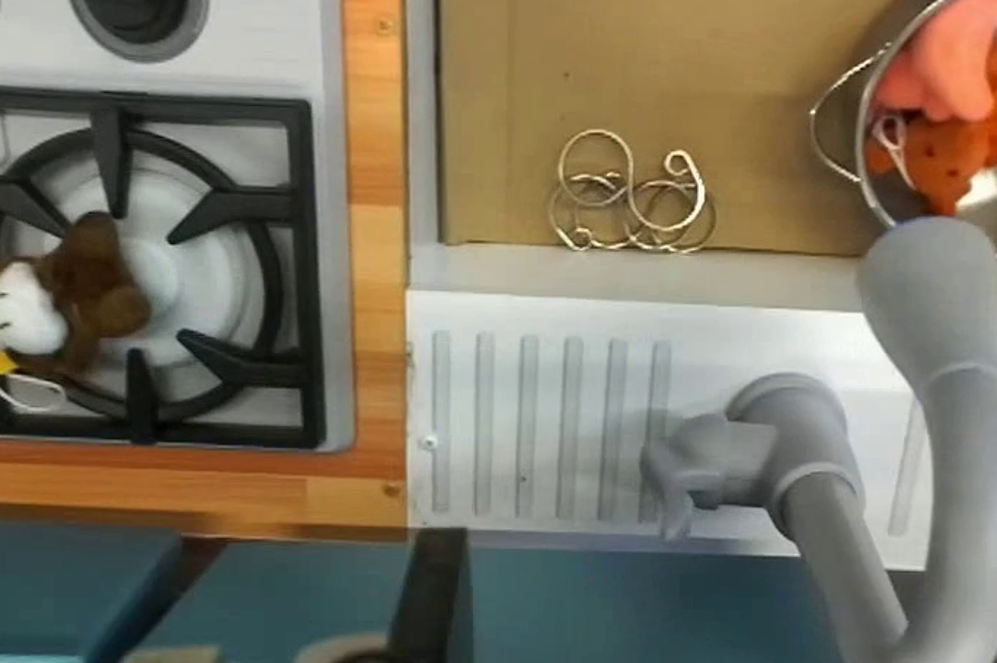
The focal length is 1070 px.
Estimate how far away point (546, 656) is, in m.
0.33
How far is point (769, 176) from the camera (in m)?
0.49
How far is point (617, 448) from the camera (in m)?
0.45
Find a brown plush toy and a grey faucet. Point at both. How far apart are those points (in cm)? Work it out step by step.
Brown plush toy: pixel (56, 303), depth: about 37.6 cm
Grey faucet: pixel (760, 455), depth: about 39.1 cm
Offset in the image plane: about 25.6 cm
Depth offset = 39.1 - 37.6 = 1.5 cm
Total distance = sqrt(offset in the image plane^2 + depth offset^2) = sqrt(25.6^2 + 1.5^2) = 25.6 cm
